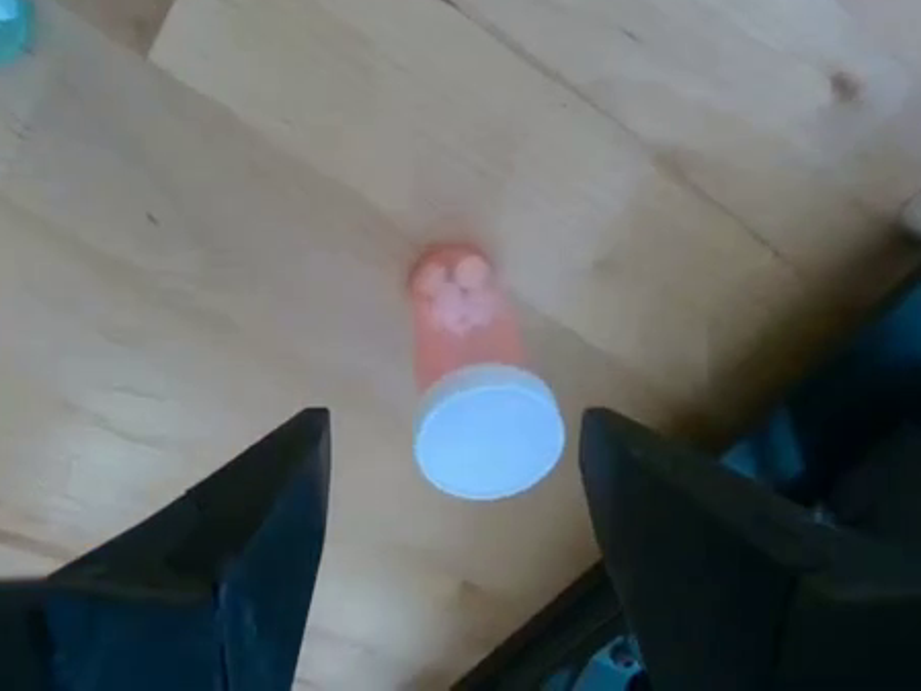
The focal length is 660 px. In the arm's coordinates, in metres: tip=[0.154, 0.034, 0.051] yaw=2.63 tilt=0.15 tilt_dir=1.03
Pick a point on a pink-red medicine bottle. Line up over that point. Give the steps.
Pink-red medicine bottle: pixel (458, 343)
Spot straight below the gripper: (466, 414)
Gap right in the image: about 0.000 m
Gap up in the image: about 0.001 m
Image right, in the arm's axes = (cos(yaw), sin(yaw)) = (cos(2.63), sin(2.63)) = (-0.872, 0.490)
Image up, in the arm's axes = (-sin(yaw), cos(yaw)) = (-0.490, -0.872)
Move = gap right * image right + gap up * image up = 0.000 * (-0.872, 0.490) + 0.001 * (-0.490, -0.872) = (0.000, -0.001) m
New position = tip + move = (0.154, 0.034) + (0.000, -0.001) = (0.154, 0.033) m
Length of the move = sqrt(0.000^2 + (-0.001)^2) = 0.001 m
Lined up to begin with (within 0.02 m)? 0.001 < 0.02, so yes
